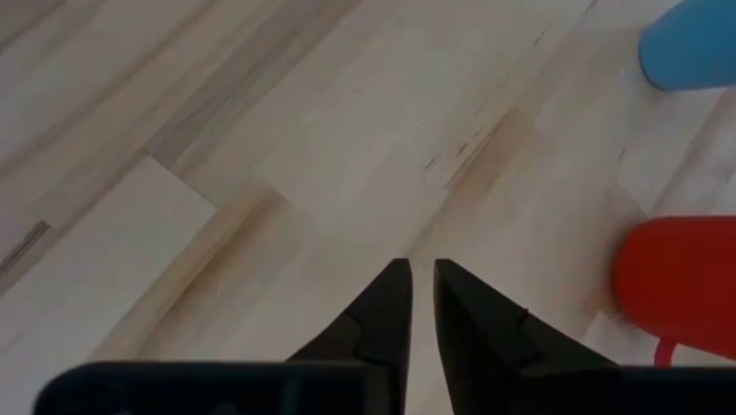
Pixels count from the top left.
### camera to point 501,224 longer than camera to point 284,39? Reply YES or NO.
YES

### From where this photo was taken, how far away is point 675,224? No need to be exact. Answer in a sentence.
I'd say 26 cm.

### How far is point 706,91 from me, looking through this camera? No need to be exact. Answer in a sentence.
Its depth is about 32 cm.

### How far back from the lens is point 405,0? No need to be exact. Answer in a sentence.
It's 25 cm away.

